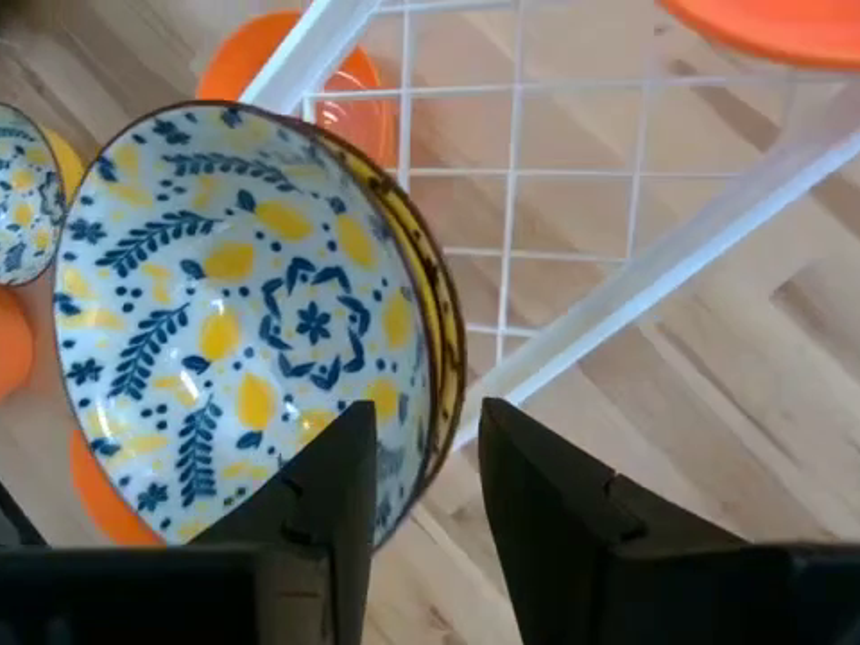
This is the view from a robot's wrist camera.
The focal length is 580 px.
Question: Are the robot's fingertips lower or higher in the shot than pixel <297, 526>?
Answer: Higher

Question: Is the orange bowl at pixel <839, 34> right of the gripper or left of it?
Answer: right

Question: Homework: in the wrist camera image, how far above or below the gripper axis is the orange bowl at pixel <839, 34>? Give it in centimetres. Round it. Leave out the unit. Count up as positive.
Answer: +7

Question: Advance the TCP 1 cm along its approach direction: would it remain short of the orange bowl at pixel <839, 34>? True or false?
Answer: True

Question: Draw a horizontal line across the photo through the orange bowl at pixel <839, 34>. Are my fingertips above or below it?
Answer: Below

